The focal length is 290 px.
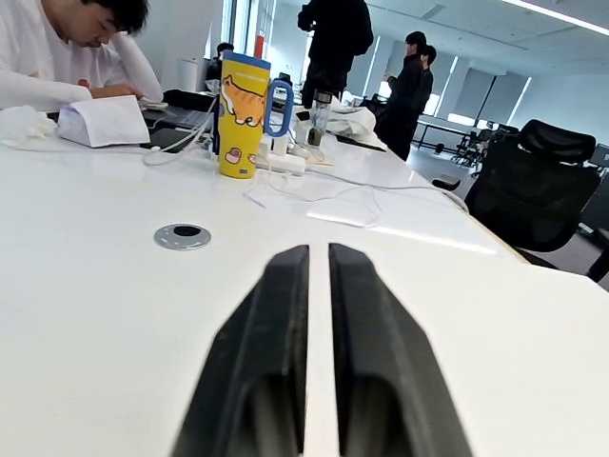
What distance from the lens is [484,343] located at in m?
0.277

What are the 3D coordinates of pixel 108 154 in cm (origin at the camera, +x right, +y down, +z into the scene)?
(-36.7, -15.7, 52.5)

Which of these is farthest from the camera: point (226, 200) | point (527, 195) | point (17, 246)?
point (527, 195)

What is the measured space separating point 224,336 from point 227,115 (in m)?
0.520

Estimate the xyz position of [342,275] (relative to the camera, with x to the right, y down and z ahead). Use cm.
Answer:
(0.8, 0.9, 7.5)

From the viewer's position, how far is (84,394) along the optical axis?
0.162 meters

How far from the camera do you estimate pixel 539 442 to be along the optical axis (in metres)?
0.195

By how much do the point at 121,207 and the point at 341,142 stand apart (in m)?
1.080

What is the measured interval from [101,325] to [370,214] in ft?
1.421

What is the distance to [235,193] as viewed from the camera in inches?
19.17

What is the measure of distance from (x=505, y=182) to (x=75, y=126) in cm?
152.7

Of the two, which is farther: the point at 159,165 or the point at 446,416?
the point at 159,165

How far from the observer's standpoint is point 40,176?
0.387 metres

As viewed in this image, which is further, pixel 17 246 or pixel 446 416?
pixel 17 246

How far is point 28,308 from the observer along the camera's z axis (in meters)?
0.203

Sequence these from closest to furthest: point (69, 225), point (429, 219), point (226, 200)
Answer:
point (69, 225), point (226, 200), point (429, 219)

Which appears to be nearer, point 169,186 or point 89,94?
point 169,186

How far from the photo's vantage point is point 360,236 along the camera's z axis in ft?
1.436

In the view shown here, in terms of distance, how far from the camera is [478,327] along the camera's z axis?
297 millimetres

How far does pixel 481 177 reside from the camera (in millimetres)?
1341

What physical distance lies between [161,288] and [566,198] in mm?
1542

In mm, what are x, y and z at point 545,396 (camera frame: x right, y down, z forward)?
(191, 126, 233)

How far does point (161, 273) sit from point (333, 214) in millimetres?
300
